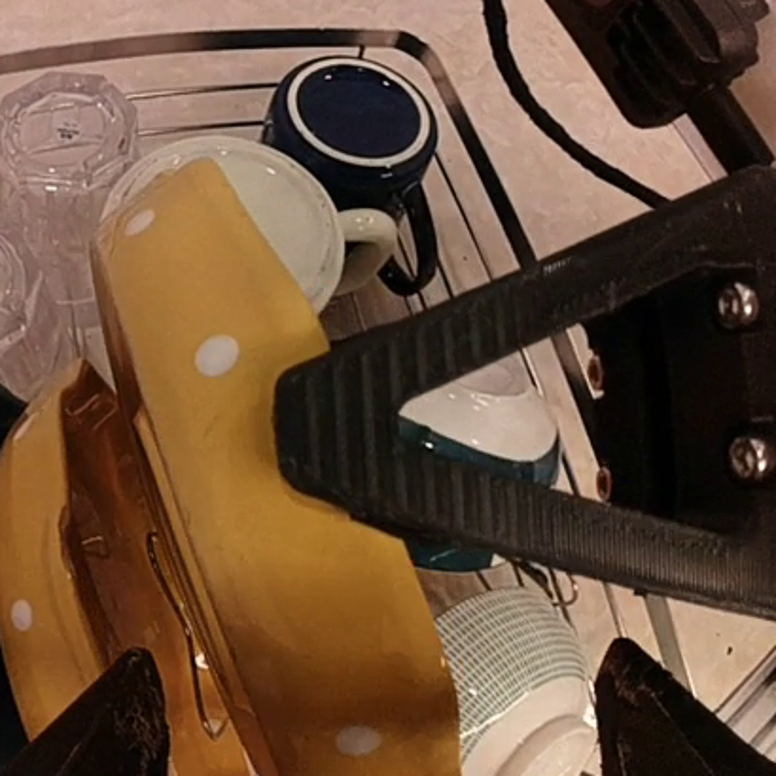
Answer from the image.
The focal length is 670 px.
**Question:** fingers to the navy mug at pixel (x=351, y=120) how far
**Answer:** 25.8 cm.

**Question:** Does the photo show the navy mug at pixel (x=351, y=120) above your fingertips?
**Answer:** Yes.

